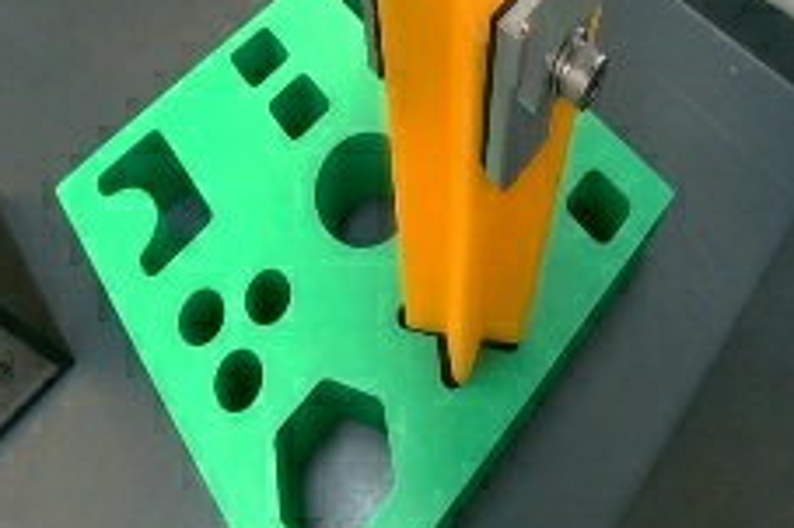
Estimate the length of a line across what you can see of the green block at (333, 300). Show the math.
Real size ≈ 24.1 cm
Edges: (116, 137), (510, 433)
Apparent size = √((510 - 116)² + (433 - 137)²) = 493 px
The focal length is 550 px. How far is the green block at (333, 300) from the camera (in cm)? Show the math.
Distance from the camera = focal length × real size / apparent size = 550 × 24.1 / 493 = 26.9 cm
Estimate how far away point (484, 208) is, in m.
0.159
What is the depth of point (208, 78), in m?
0.315
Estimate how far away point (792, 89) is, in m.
0.360
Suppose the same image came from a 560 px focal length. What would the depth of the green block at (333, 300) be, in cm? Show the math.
Distance from the camera = focal length × real size / apparent size = 560 × 24.1 / 493 = 27.4 cm
